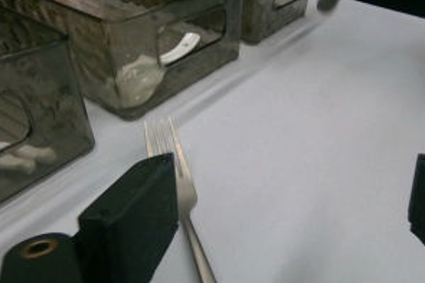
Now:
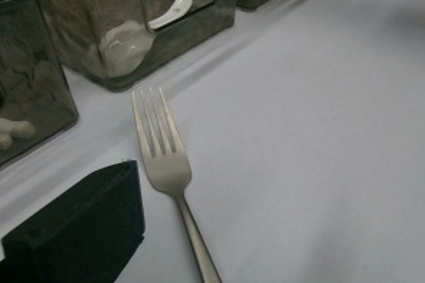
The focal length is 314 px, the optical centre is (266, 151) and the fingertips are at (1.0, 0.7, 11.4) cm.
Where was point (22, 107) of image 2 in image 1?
[46, 136]
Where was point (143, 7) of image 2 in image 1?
[156, 46]
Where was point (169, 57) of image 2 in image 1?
[178, 88]
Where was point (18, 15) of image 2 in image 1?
[50, 57]
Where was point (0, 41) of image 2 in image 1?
[33, 79]
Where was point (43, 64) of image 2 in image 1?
[67, 97]
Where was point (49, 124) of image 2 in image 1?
[69, 151]
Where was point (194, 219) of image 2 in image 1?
[198, 239]
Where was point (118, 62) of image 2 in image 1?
[132, 94]
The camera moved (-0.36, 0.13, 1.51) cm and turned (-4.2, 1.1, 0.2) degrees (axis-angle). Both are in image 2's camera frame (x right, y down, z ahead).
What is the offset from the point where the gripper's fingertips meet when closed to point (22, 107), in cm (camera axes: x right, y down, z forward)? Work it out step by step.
Same point in image 1: (46, 136)
Lens distortion: small, but the parallax is too slight for a reliable depth
Estimated depth ~ 16.2 cm
Right of the camera ~ -12.8 cm
Down from the camera ~ -2.3 cm
Offset = (right, down, depth) - fingertips = (-12.8, -2.3, 16.2) - (1.0, 0.7, 11.4) = (-13.8, -3.0, 4.8) cm
Would closing now pinch that exact spot? no
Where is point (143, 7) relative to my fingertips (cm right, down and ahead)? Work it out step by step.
Same point in image 1: (156, 46)
Lens distortion: small
Corrected for the turn = (156, 46) rotated by (4.2, -1.1, -0.2) degrees = (146, 19)
Parallax in y = 19 - 7 = 12 px
Pixels from centre = 19 - 151 = -132 px
Depth = (focal length * move down - pixels from centre * move ahead) / parallax = (314 * 0.13 - (-132) * 1.51) / 12 = (40.82 - (-199.32)) / 12 = 240.14 / 12 = 20.0 cm
Right of the camera = (x - centre x) * depth / focal length = (143 - 266) * 20.0 / 314 = -7.8 cm
Down from the camera = (y - centre y) * depth / focal length = (7 - 151) * 20.0 / 314 = -9.2 cm
Offset = (right, down, depth) - fingertips = (-7.8, -9.2, 20.0) - (1.0, 0.7, 11.4) = (-8.8, -9.9, 8.6) cm
Would closing now pinch that exact spot? no
